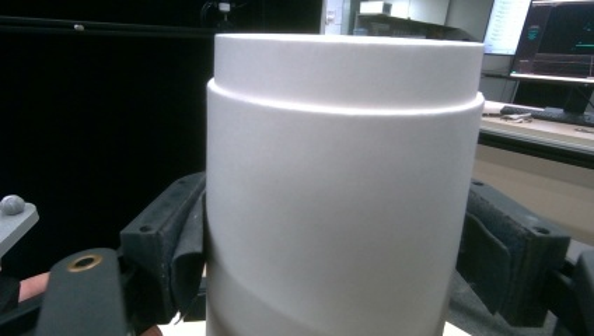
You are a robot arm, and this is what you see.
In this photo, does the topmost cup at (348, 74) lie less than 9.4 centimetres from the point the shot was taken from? Yes.
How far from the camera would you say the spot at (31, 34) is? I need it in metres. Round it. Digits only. 0.79
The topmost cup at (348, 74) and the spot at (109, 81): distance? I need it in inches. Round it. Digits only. 44
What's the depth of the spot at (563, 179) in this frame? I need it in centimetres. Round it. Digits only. 109
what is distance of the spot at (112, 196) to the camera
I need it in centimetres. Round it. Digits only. 107
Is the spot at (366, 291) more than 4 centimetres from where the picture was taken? Yes.
